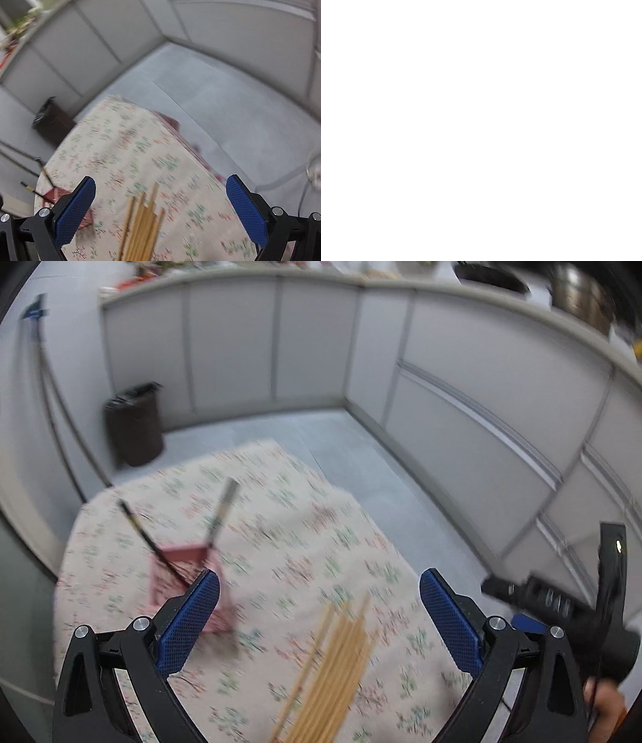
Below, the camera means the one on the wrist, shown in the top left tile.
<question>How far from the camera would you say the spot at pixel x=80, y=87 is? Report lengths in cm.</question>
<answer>113.4 cm</answer>
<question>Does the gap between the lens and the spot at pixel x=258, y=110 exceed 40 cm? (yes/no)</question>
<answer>yes</answer>
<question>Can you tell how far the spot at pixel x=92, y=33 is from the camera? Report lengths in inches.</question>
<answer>36.3 in</answer>
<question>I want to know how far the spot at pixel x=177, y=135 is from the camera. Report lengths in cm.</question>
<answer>35.1 cm</answer>
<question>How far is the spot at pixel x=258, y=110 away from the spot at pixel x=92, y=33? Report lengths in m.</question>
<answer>1.116 m</answer>
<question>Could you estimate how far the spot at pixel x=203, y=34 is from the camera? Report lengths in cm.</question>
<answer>70.7 cm</answer>
